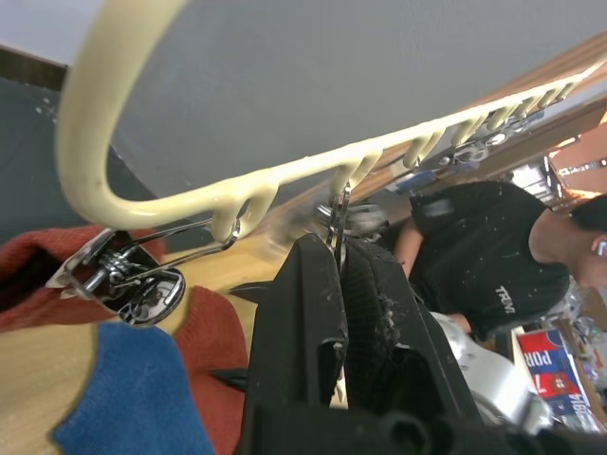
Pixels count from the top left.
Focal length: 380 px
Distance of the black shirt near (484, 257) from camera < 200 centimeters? yes
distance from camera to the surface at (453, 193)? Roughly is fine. Roughly 0.96 meters.
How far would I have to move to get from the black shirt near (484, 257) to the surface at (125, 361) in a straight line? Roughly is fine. It comes to 0.87 meters.
